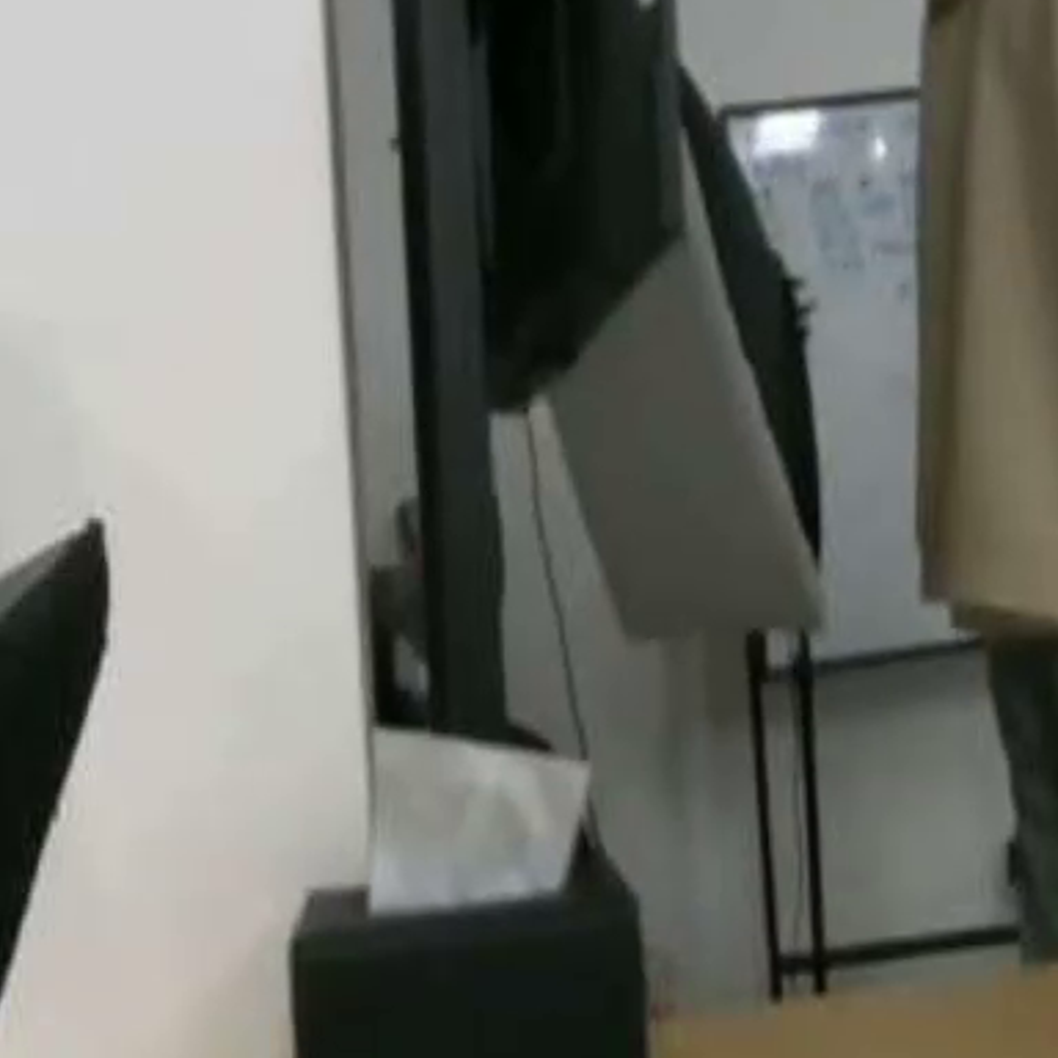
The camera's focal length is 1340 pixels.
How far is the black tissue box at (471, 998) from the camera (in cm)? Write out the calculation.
Physical size ≈ 19.6 cm
Edges: (296, 1022), (643, 976)
Apparent size = √((643 − 296)² + (1022 − 976)²) = 350 px
Distance = focal length × physical size / apparent size = 1340 × 19.6 / 350 = 75.0 cm
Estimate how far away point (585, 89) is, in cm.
92.3
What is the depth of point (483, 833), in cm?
79.1
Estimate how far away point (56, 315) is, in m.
0.900
